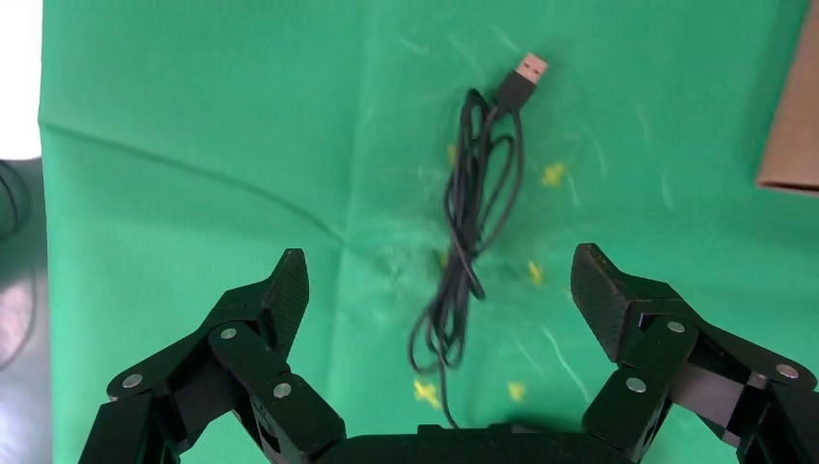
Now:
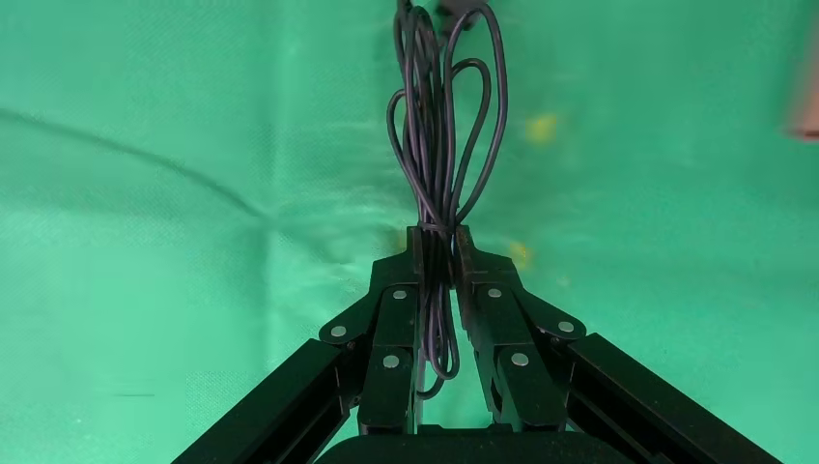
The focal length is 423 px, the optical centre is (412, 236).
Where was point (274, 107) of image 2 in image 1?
[352, 156]
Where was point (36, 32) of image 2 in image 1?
[187, 101]
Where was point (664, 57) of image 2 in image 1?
[650, 123]
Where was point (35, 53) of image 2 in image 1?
[184, 116]
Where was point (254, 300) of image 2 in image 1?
[326, 302]
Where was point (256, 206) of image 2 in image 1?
[333, 230]
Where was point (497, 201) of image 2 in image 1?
[519, 230]
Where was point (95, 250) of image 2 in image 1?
[209, 260]
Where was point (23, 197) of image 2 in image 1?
[162, 219]
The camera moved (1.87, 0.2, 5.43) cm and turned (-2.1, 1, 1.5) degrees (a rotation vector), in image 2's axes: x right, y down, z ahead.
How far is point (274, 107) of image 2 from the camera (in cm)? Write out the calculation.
In image 1: (352, 156)
Lens distortion: small
Without the rotation = (352, 156) rotated by (2.1, -1, -1.5) degrees = (342, 141)
Parallax in x = 342 - 274 = 68 px
Pixels from centre = 342 - 412 = -70 px
Depth = (focal length * move right - pixels from centre * move ahead) / parallax = (423 * 1.87 - (-70) * 5.43) / 68 = (791.01 - (-380.1)) / 68 = 1171.11 / 68 = 17.2 cm
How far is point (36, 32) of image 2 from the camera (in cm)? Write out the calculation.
In image 1: (187, 101)
Lens distortion: small
Without the rotation = (187, 101) rotated by (2.1, -1, -1.5) degrees = (171, 89)
Parallax in x = 171 - 36 = 135 px
Pixels from centre = 171 - 412 = -241 px
Depth = (focal length * move right - pixels from centre * move ahead) / parallax = (423 * 1.87 - (-241) * 5.43) / 135 = (791.01 - (-1308.63)) / 135 = 2099.64 / 135 = 15.6 cm
